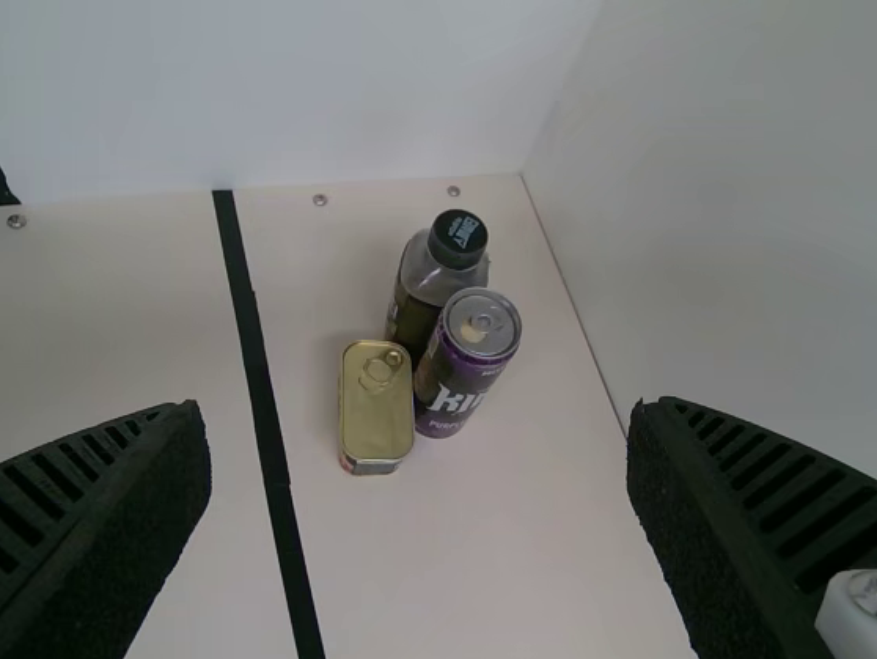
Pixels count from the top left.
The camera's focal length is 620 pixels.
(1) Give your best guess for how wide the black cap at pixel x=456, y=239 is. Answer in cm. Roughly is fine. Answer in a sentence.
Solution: Edge to edge, the black cap at pixel x=456, y=239 spans 4 centimeters.
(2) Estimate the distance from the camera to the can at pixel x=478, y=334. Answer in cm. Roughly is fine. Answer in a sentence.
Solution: The photo places the can at pixel x=478, y=334 at a depth of 41 centimeters.
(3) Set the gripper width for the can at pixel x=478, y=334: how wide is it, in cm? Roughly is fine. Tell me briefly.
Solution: The can at pixel x=478, y=334 is approximately 5 centimeters in width.
